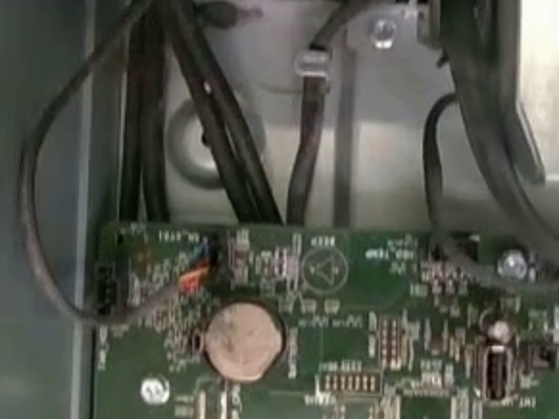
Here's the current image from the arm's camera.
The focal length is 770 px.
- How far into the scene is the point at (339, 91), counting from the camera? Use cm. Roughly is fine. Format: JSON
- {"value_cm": 22}
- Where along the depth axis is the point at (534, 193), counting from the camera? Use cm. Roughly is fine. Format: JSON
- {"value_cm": 21}
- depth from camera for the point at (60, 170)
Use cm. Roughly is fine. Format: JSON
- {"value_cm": 19}
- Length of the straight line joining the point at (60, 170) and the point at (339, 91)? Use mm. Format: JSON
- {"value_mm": 79}
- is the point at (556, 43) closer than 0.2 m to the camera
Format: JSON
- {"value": true}
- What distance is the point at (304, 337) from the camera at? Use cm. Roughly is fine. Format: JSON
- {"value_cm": 21}
